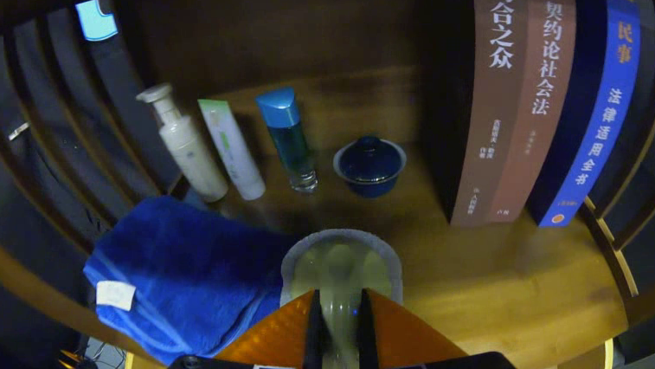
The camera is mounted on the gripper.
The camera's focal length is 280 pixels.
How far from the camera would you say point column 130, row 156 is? About 30.5 cm.
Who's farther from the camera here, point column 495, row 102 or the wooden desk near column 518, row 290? The wooden desk near column 518, row 290.
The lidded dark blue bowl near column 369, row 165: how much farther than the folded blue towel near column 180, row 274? About 7.6 cm.
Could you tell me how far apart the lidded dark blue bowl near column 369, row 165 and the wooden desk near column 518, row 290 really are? About 19.9 cm.
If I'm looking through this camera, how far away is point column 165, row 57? About 30.9 cm.
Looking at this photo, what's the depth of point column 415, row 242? About 25.7 cm.
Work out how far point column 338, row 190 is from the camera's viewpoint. About 33.1 cm.
